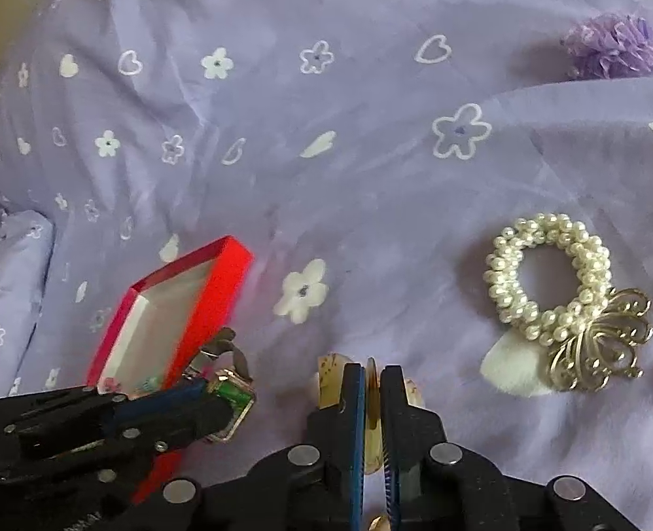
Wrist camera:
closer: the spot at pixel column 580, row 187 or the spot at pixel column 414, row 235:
The spot at pixel column 580, row 187
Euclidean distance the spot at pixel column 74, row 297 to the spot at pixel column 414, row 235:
0.61 m
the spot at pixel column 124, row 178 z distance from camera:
0.57 m
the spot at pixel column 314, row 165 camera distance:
0.33 m
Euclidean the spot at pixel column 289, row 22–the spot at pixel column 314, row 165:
0.23 m
